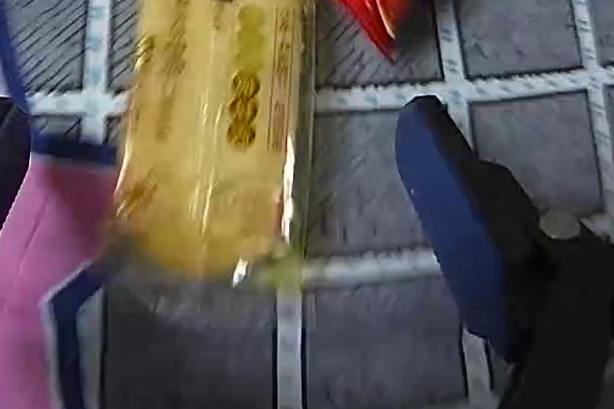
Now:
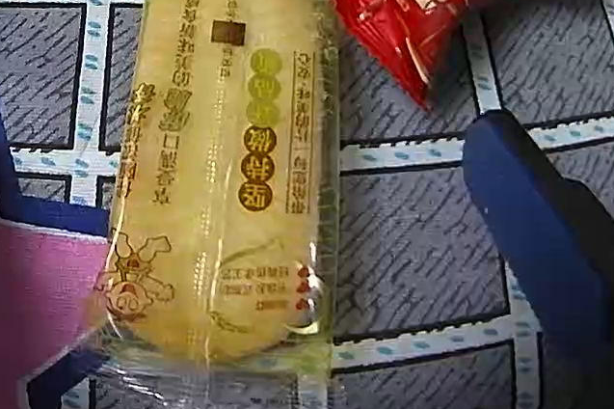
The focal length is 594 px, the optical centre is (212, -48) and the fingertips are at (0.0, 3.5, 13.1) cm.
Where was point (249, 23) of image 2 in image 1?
out of view
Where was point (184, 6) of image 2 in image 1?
out of view
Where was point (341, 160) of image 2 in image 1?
[316, 102]
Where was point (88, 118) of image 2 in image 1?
[95, 63]
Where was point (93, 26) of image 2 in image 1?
out of view
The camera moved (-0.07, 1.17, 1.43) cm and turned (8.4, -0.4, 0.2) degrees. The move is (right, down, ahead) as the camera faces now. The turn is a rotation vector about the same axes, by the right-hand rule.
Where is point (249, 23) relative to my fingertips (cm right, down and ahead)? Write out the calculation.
In image 1: out of view, so can't triangulate
Estimated depth ≈ 11.3 cm
Right of the camera = (x - centre x) * depth / focal length = (249 - 212) * 11.3 / 594 = 0.7 cm
Down from the camera = (y - centre y) * depth / focal length = (23 - (-48)) * 11.3 / 594 = 1.4 cm
From the fingertips = (right, down, depth) - fingertips = (0.7, 1.4, 11.3) - (0.0, 3.5, 13.1) = (0.7, -2.1, -1.8) cm
Between the fingers? no
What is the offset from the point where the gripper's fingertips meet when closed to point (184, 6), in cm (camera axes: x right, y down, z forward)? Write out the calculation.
In image 1: out of view, so can't triangulate
Estimated depth ≈ 11.6 cm
Right of the camera = (x - centre x) * depth / focal length = (184 - 212) * 11.6 / 594 = -0.5 cm
Down from the camera = (y - centre y) * depth / focal length = (6 - (-48)) * 11.6 / 594 = 1.1 cm
From the fingertips = (right, down, depth) - fingertips = (-0.5, 1.1, 11.6) - (0.0, 3.5, 13.1) = (-0.5, -2.4, -1.5) cm
Between the fingers? no
